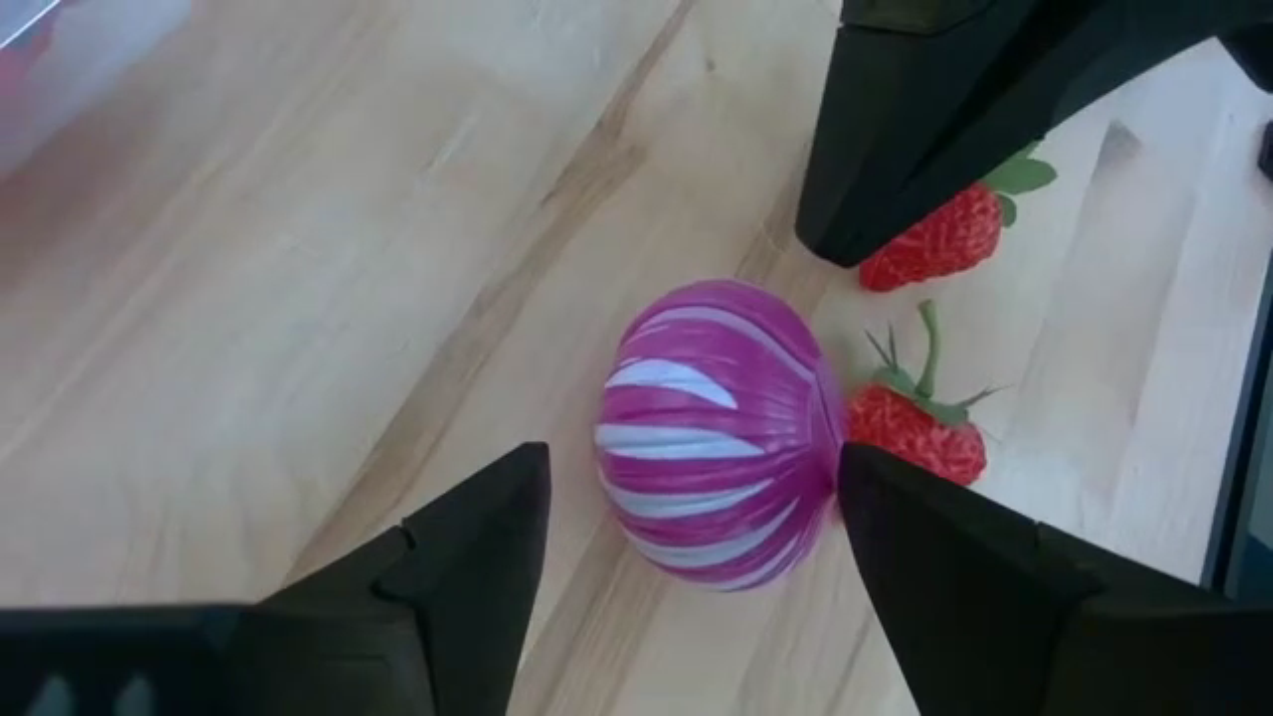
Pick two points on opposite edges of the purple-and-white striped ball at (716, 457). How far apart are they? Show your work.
Physical size ~ 5.1 cm
Opposite edges: (688, 580), (755, 288)
Size in pixels = sqrt((755 - 688)**2 + (580 - 288)**2) = 300 px
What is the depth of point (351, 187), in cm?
12.8
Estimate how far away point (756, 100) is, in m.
0.167
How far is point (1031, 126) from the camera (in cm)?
9.6
